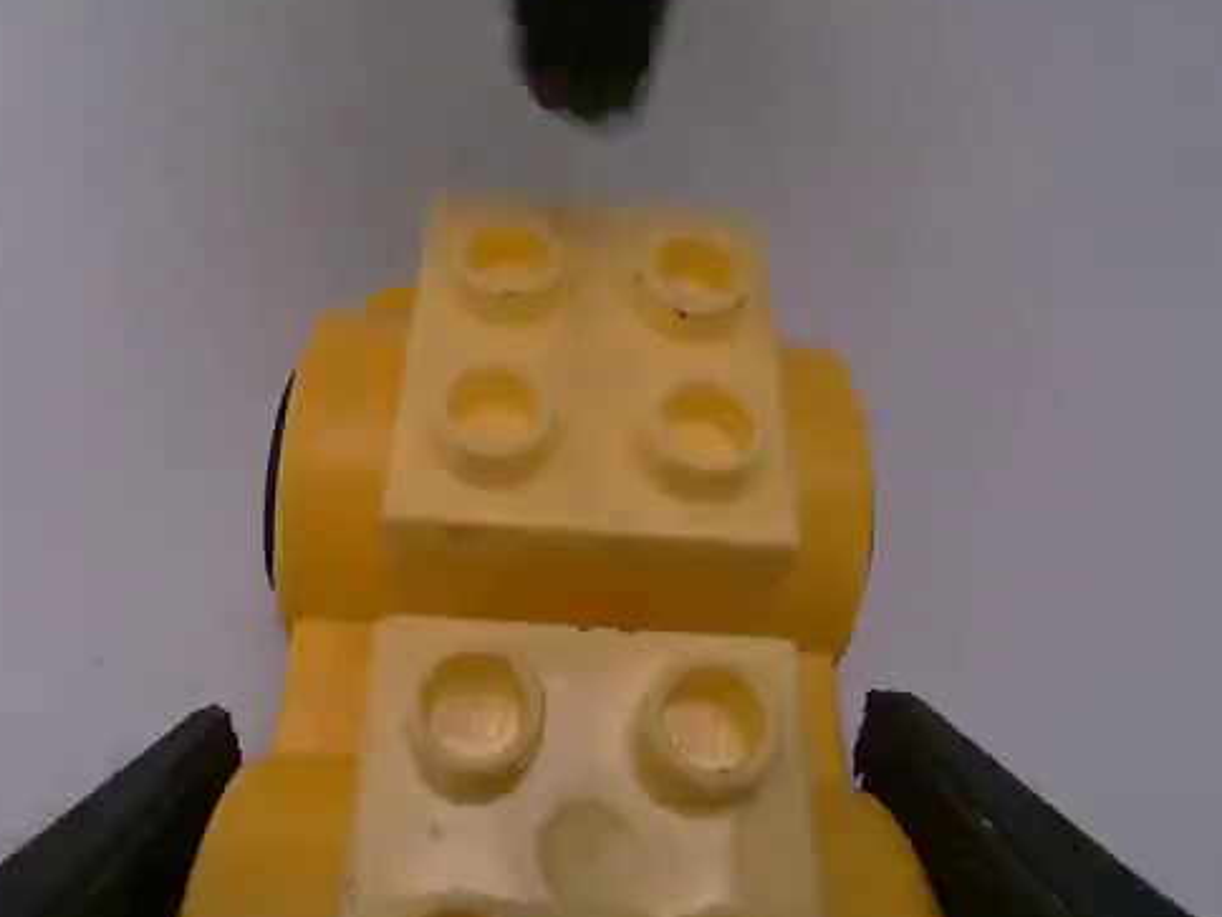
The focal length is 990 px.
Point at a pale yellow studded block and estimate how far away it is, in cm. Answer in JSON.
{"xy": [587, 819], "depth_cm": 6.9}
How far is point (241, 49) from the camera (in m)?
0.174
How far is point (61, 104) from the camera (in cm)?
16.4
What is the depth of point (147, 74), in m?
0.169
